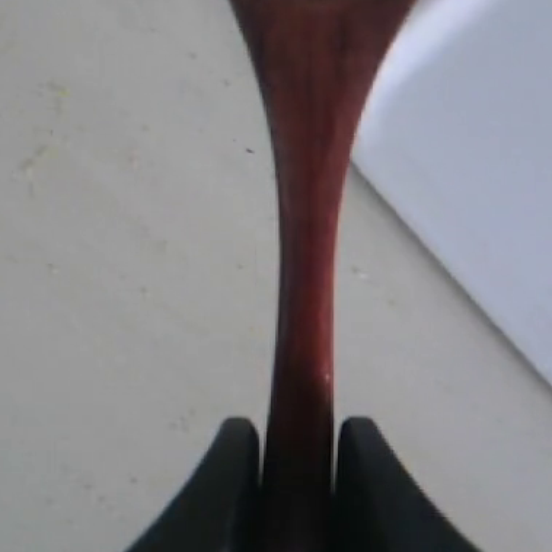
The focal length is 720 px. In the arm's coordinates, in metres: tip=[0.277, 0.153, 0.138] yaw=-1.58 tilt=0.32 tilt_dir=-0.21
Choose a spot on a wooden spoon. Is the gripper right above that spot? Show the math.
Wooden spoon: at (321, 22)
Going straight down, the gripper lands at: (296, 469)
Error right in the picture ≈ 0.001 m
Error up in the picture ≈ 0.071 m
Picture right, in the arm's axes = (cos(yaw), sin(yaw)) = (cos(-1.58), sin(-1.58)) = (-0.009, -1.000)
Picture up, in the arm's axes = (-sin(yaw), cos(yaw)) = (1.000, -0.009)
Move = error right · picture right + error up · picture up = 0.001 · (-0.009, -1.000) + 0.071 · (1.000, -0.009) = (0.071, -0.002) m
New position = tip + move = (0.277, 0.153) + (0.071, -0.002) = (0.348, 0.151) m
Distance to move = √(0.071² + (-0.002)²) = 0.071 m
Lined up (within 0.02 m)? 0.071 ≥ 0.02, so no
